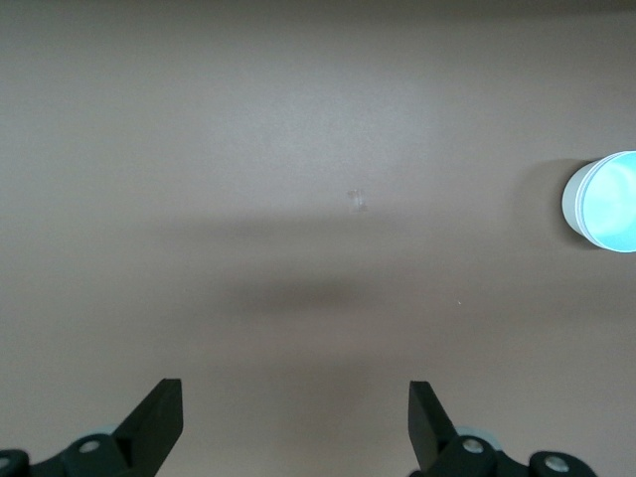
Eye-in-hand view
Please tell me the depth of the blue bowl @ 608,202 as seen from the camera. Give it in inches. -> 19.5 inches
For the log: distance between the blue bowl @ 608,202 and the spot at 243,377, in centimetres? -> 54.2 centimetres
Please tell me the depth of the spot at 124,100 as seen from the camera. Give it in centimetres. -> 47.2 centimetres
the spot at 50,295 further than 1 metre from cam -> No
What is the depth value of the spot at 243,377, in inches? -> 21.3 inches
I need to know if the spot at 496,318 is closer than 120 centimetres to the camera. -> Yes
